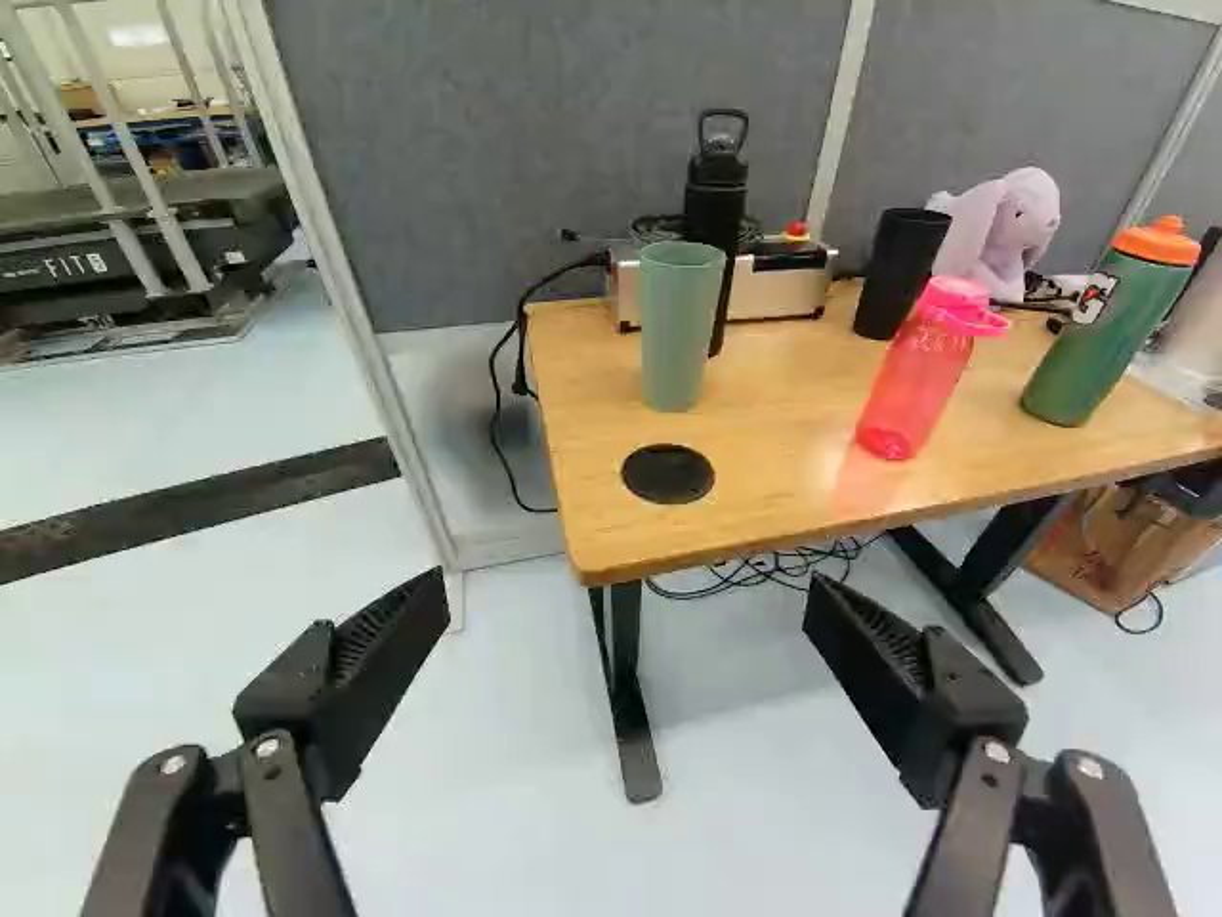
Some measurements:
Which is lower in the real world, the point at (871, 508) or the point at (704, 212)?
point at (871, 508)
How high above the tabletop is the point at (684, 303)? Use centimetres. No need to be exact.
13
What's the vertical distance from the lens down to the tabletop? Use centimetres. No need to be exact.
30
